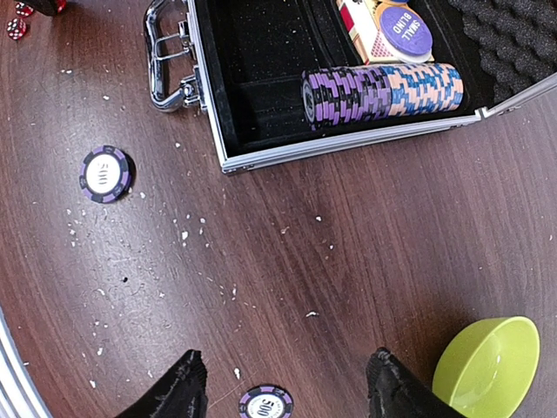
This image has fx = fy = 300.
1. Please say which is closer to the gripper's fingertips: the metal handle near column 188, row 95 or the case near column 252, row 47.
the metal handle
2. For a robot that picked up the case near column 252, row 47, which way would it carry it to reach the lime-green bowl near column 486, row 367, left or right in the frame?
right
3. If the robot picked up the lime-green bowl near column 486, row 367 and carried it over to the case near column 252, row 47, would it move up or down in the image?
up
